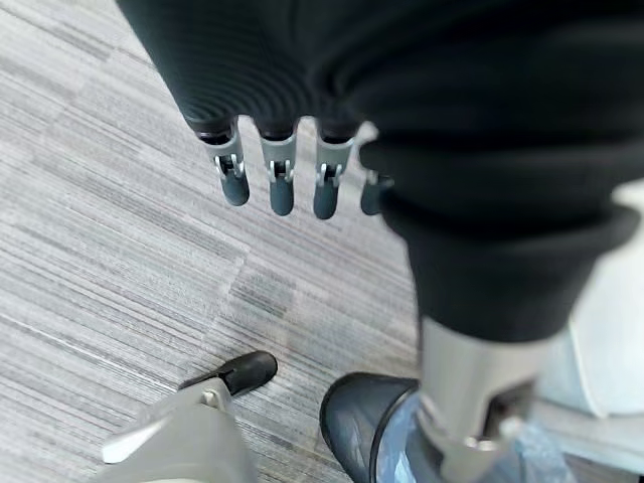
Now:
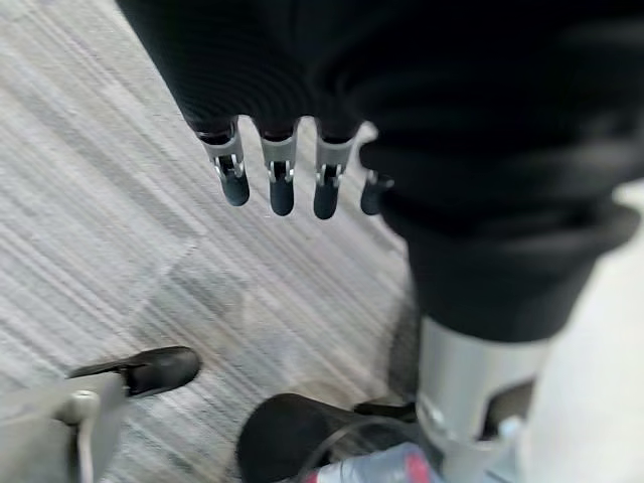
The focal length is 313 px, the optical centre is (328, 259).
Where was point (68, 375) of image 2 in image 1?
[178, 389]
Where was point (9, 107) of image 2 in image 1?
[74, 193]
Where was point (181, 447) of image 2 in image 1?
[278, 429]
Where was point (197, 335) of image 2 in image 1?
[266, 336]
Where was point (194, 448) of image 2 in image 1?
[289, 428]
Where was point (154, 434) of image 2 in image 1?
[254, 423]
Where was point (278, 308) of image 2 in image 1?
[327, 298]
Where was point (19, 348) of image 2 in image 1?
[136, 376]
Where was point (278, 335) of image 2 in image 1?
[334, 322]
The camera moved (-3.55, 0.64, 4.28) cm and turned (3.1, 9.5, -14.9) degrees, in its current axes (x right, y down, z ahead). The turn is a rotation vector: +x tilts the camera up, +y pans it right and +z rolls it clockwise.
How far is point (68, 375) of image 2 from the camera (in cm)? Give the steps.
Match in image 1: (178, 389)
Lens distortion: small
Without the rotation = (178, 389) rotated by (-3.1, -9.5, 14.9) degrees = (68, 369)
Disparity in y = 369 - 375 = -6 px, too small to triangulate
Depth: about 42.8 cm
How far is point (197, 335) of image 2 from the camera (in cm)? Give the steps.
Match in image 1: (266, 336)
Lens distortion: small
Without the rotation = (266, 336) rotated by (-3.1, -9.5, 14.9) degrees = (187, 332)
Disparity in x = 187 - 197 = -10 px
Pixels from centre = 187 - 328 = -141 px
Depth = (focal length * move right - pixels from centre * move ahead) / disparity = (313 * (-3.55) - (-141) * 4.28) / (-10) = (-1111.15 - (-603.48)) / (-10) = -507.67 / (-10) = 50.8 cm
